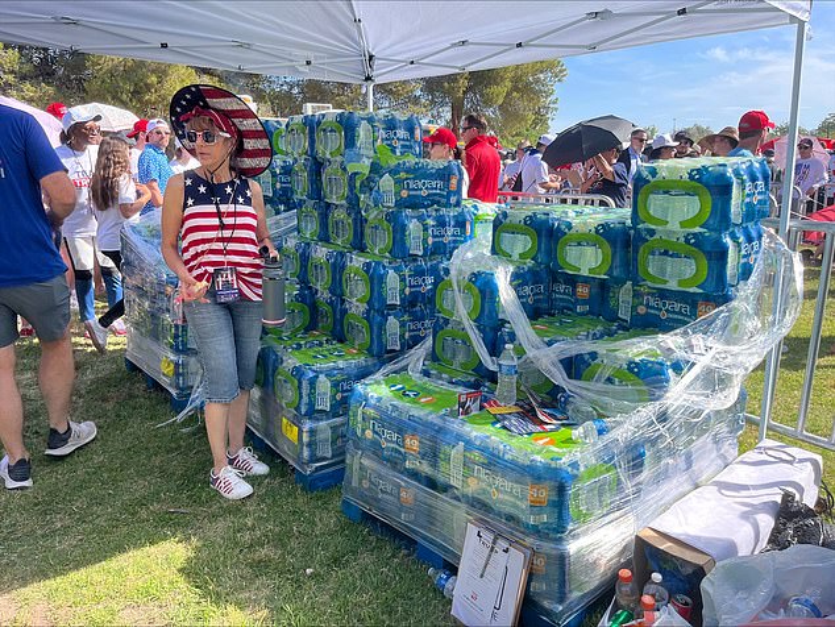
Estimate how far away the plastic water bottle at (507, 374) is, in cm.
294.7
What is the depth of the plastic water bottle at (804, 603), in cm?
210.9
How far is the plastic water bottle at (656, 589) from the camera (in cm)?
236.5
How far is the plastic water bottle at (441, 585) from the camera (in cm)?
268.2
